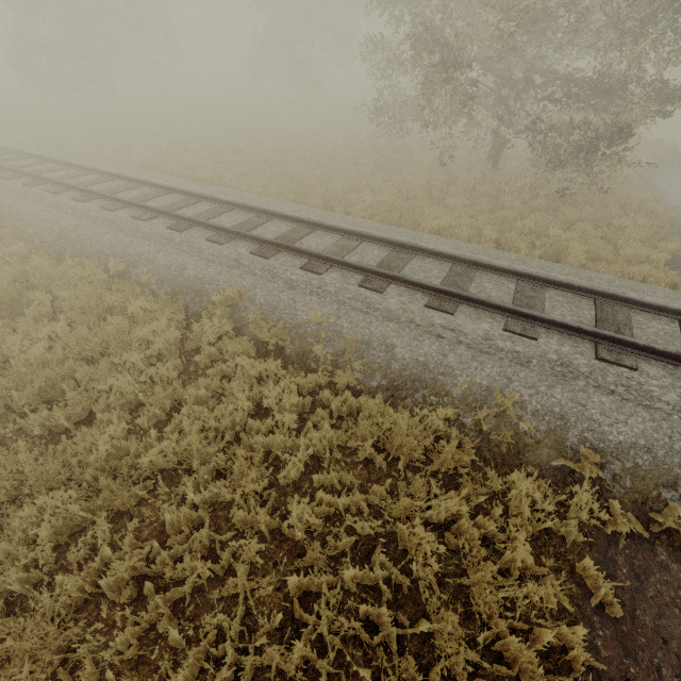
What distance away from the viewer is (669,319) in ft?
20.5

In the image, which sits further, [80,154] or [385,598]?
[80,154]

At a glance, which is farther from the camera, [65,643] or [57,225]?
[57,225]

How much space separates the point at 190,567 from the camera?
3455 millimetres

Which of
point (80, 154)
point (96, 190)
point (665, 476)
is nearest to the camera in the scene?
point (665, 476)

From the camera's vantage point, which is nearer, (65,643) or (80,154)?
(65,643)

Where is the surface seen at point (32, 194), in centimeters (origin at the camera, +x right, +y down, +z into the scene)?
(-974, -463, 1077)

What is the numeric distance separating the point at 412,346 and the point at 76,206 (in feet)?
35.1

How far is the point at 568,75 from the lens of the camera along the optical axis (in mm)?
11305

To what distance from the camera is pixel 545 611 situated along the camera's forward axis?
134 inches

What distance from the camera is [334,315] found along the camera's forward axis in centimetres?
634

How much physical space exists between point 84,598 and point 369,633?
2.88m

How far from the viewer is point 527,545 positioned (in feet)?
11.6

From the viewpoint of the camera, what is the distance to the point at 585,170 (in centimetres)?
1071

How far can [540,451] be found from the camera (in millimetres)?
4559

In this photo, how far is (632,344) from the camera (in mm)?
5371

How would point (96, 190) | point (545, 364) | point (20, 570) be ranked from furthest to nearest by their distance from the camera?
point (96, 190) > point (545, 364) > point (20, 570)

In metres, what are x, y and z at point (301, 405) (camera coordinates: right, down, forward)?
(-0.59, 1.00, 5.18)

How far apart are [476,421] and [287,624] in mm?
3315

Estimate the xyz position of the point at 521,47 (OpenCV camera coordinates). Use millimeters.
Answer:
(5661, -9147, 10625)
